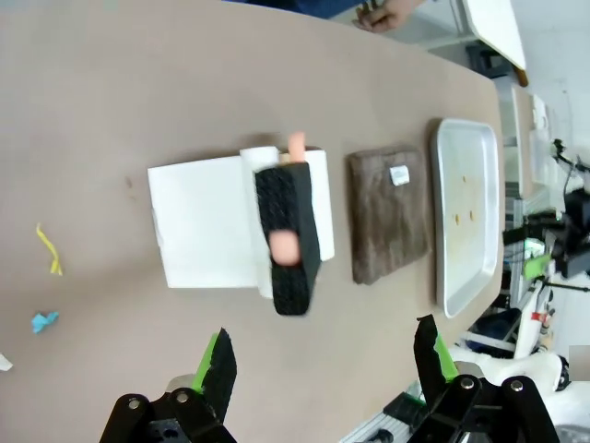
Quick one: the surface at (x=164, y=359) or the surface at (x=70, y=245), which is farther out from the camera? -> surface at (x=164, y=359)
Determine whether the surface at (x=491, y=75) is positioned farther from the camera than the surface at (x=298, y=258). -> yes
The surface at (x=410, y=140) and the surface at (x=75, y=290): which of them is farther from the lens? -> surface at (x=410, y=140)
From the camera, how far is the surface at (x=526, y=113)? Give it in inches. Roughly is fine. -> 59
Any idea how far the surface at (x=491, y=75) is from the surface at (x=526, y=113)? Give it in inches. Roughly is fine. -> 57
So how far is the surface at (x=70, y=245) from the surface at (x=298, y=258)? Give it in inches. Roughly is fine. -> 7
